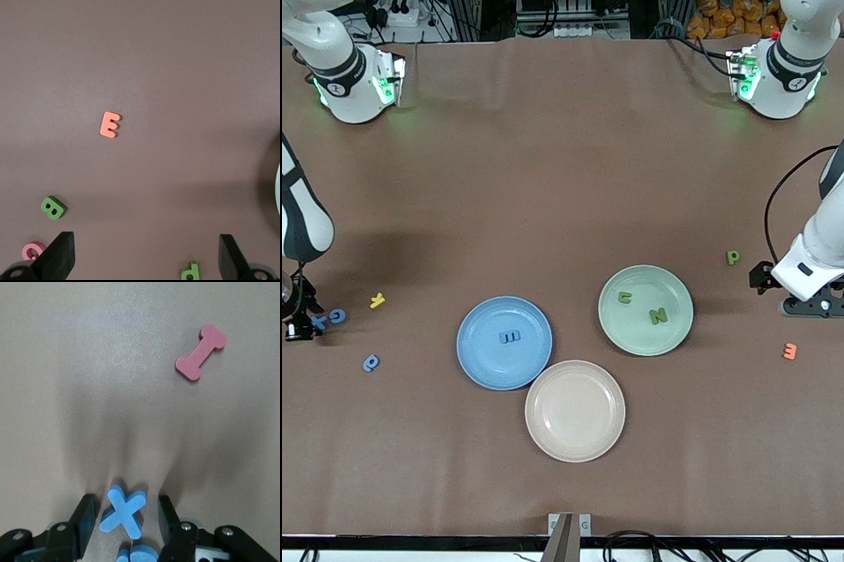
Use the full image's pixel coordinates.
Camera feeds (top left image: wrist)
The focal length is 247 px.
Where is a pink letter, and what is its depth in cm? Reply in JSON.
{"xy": [32, 251], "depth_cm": 36.2}
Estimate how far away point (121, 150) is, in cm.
33.1
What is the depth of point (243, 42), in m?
0.300
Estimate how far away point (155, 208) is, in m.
0.337
